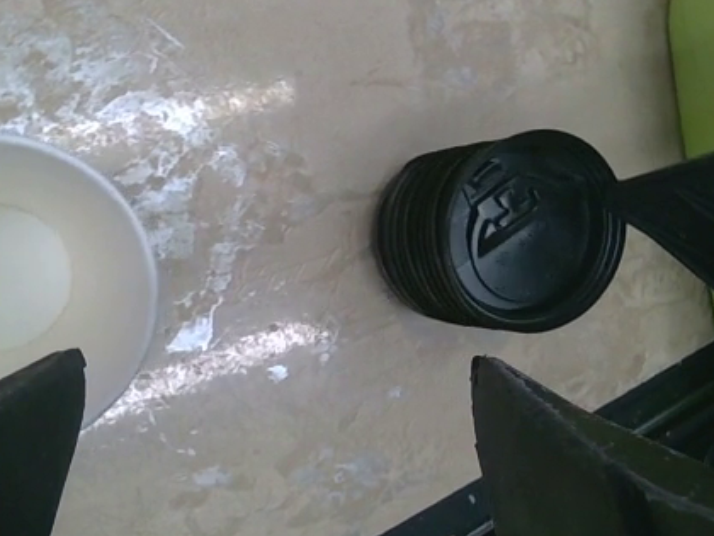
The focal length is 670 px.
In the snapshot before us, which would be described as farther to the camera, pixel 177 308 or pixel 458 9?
pixel 458 9

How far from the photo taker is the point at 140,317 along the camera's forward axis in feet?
0.630

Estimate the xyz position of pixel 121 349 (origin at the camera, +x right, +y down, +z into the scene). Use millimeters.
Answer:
(-69, 24, 190)

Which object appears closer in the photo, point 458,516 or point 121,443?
point 121,443

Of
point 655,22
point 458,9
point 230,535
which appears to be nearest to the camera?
point 230,535

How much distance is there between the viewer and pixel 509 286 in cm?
32.7

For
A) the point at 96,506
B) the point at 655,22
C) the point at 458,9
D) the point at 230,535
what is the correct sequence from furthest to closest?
the point at 655,22
the point at 458,9
the point at 230,535
the point at 96,506

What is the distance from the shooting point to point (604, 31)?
43.5 cm

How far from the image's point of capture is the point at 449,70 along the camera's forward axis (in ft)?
1.233

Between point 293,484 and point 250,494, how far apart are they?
0.075 ft

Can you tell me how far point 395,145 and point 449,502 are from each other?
206mm

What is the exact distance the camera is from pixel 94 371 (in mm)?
189

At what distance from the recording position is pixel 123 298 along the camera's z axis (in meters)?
0.196

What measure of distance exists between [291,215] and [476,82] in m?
0.141

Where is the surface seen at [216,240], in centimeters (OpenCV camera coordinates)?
(-6.7, -1.3, 31.3)

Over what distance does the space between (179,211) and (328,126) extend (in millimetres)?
90

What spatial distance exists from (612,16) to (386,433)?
30.4cm

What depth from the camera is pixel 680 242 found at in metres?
0.292

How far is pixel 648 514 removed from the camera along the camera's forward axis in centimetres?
7.4

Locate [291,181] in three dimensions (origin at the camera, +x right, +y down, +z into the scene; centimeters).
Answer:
(-3.3, -4.3, 33.1)

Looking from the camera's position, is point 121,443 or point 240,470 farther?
point 240,470

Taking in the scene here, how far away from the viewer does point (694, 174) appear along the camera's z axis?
0.913 ft

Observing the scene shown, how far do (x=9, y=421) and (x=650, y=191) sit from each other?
27.2cm
